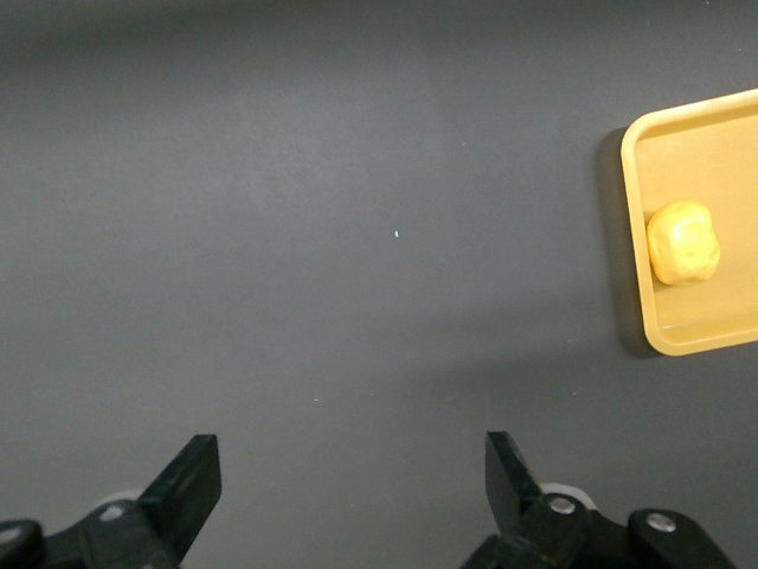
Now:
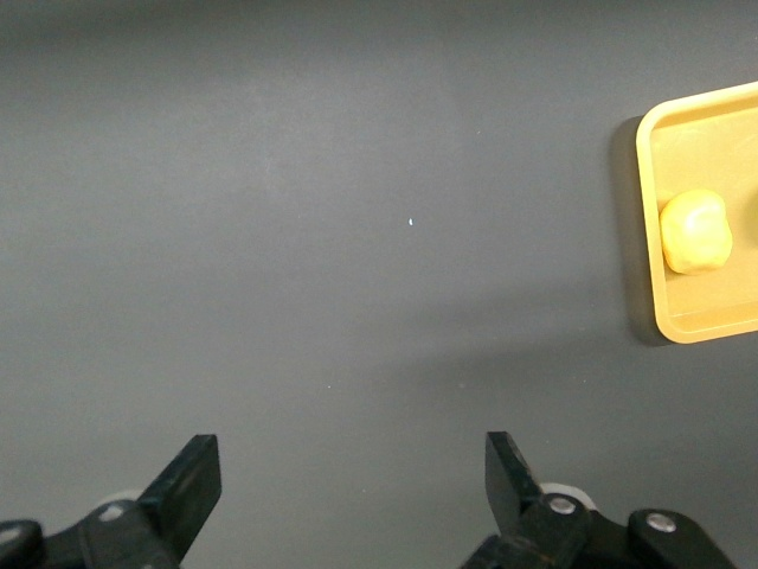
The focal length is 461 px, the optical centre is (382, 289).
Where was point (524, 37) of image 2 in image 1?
[507, 50]
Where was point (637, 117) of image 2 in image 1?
[622, 128]
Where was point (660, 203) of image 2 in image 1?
[646, 214]
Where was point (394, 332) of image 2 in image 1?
[382, 344]
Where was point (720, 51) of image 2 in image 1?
[704, 63]
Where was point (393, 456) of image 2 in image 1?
[382, 471]
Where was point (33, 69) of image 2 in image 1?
[22, 84]
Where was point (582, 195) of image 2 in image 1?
[568, 206]
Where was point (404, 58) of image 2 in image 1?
[389, 71]
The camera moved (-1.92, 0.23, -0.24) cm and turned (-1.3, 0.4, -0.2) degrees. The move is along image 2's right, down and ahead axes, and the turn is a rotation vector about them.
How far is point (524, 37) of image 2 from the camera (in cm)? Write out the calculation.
Same point in image 1: (507, 50)
Lens distortion: small
Corrected for the turn = (507, 50) rotated by (1.3, -0.4, 0.2) degrees = (506, 37)
Disparity in x = 506 - 524 = -18 px
Pixels from centre = 506 - 382 = 124 px
Depth = (focal length * move right - pixels from centre * move ahead) / disparity = (461 * (-1.92) - 124 * (-0.24)) / (-18) = (-885.12 - (-29.76)) / (-18) = -855.36 / (-18) = 47.5 cm
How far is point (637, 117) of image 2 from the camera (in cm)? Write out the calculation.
Same point in image 1: (622, 128)
Lens distortion: small
Corrected for the turn = (622, 128) rotated by (1.3, -0.4, 0.2) degrees = (620, 118)
Disparity in x = 620 - 637 = -17 px
Pixels from centre = 620 - 382 = 238 px
Depth = (focal length * move right - pixels from centre * move ahead) / disparity = (461 * (-1.92) - 238 * (-0.24)) / (-17) = (-885.12 - (-57.12)) / (-17) = -828 / (-17) = 48.7 cm
